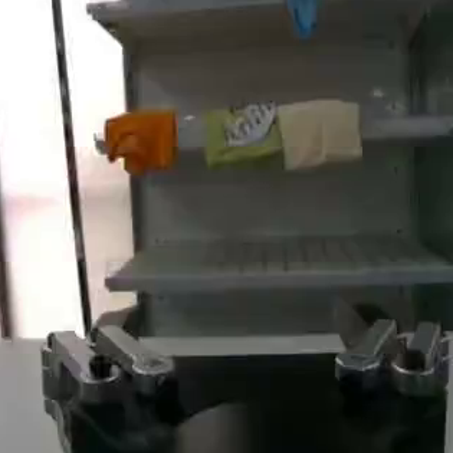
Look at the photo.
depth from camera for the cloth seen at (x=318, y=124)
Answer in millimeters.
1156 mm
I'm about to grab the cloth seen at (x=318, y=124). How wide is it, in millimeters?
186 mm
